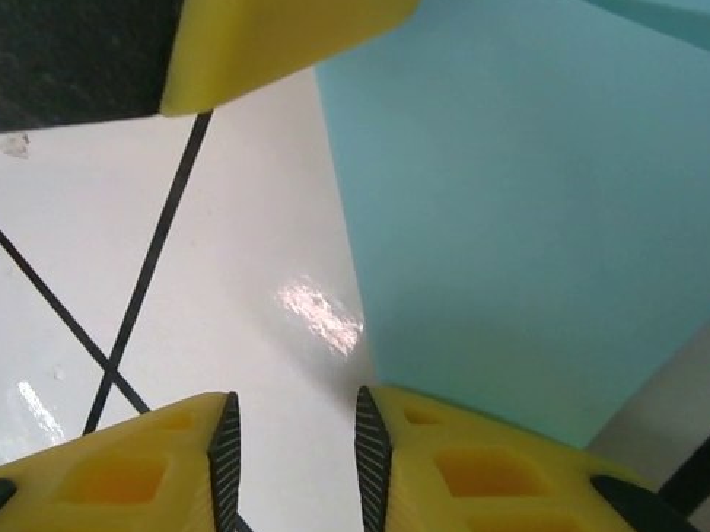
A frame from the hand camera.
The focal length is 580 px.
Q: sideways move needed to align with the sheet @ (521,172)?
A: Right by 3 cm.
Q: which way in the cam pic up or down so the jaws face the sheet @ (521,172)
A: Up.
